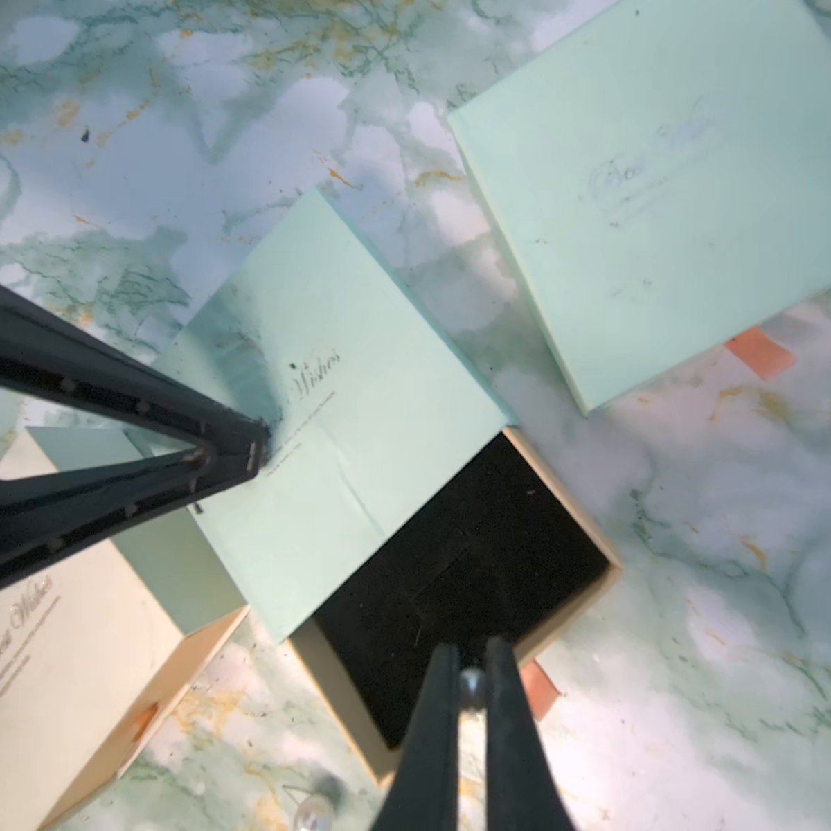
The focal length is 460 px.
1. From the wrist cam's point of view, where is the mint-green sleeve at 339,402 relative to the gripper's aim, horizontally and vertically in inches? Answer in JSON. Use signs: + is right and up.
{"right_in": -1.3, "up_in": 1.1}
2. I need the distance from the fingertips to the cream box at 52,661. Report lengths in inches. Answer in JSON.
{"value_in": 5.7}
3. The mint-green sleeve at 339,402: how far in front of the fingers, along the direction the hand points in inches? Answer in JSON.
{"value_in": 2.3}
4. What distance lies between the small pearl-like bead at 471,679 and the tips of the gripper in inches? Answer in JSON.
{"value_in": 0.4}
